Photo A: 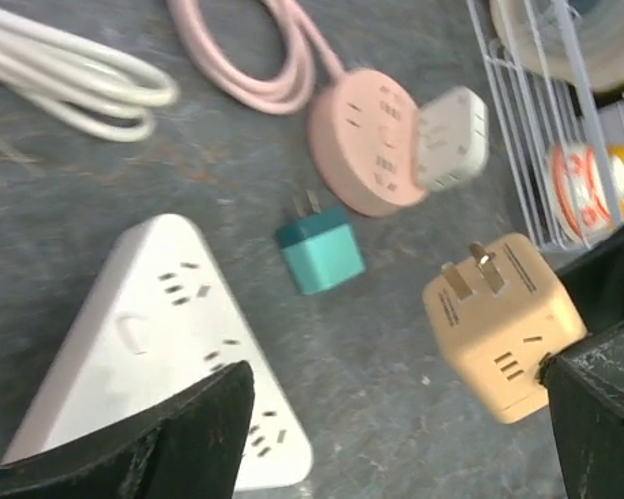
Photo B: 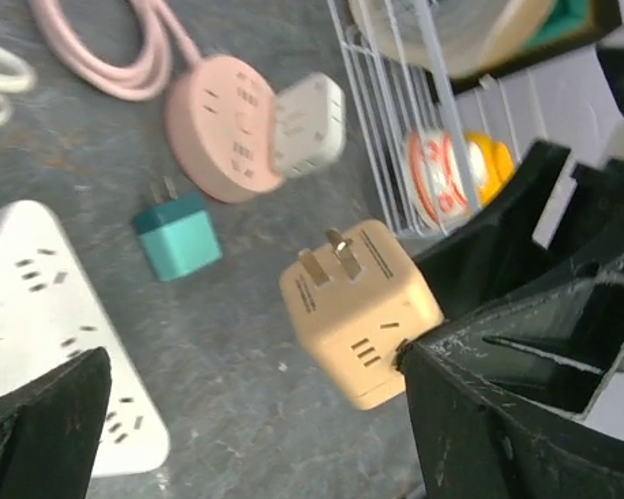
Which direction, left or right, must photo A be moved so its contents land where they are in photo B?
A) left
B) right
A
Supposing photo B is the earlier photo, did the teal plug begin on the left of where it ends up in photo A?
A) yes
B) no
A
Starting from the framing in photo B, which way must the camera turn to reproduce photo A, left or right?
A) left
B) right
A
